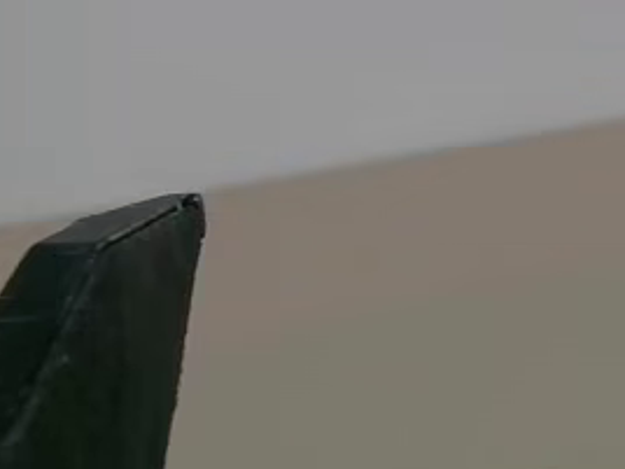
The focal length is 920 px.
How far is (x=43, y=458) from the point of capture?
2.65 inches

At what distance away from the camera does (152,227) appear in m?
0.091

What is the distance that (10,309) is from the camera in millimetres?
74

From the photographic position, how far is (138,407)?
8.6 cm

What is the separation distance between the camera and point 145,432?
0.087m
